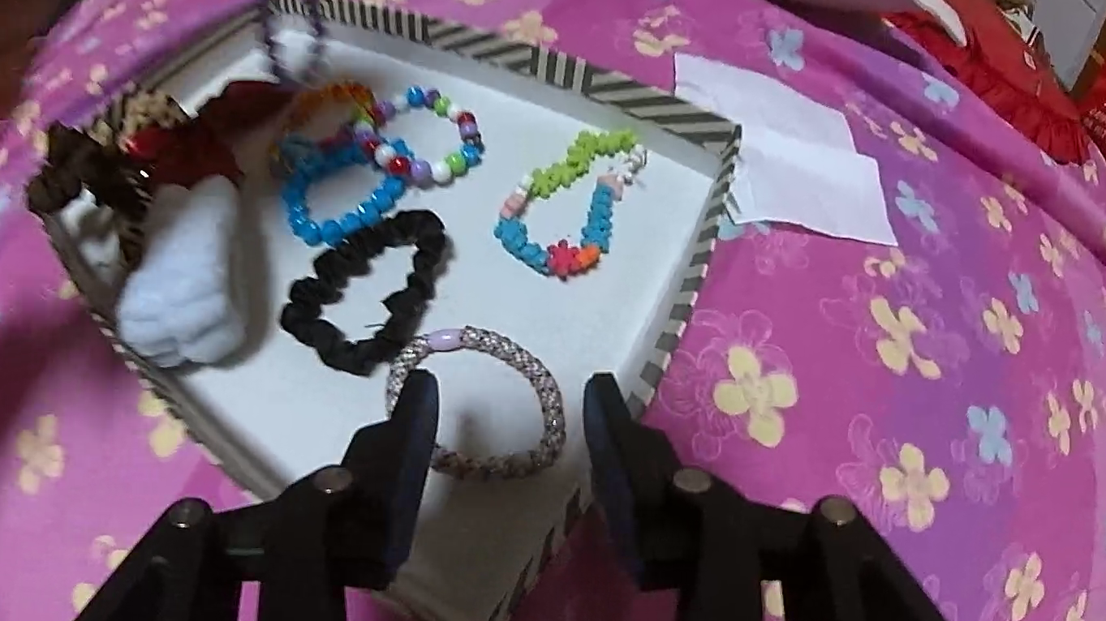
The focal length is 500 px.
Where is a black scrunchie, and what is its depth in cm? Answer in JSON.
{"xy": [416, 228], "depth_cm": 19.3}
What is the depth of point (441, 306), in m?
0.19
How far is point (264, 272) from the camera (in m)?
0.20
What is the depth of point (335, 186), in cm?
22.7
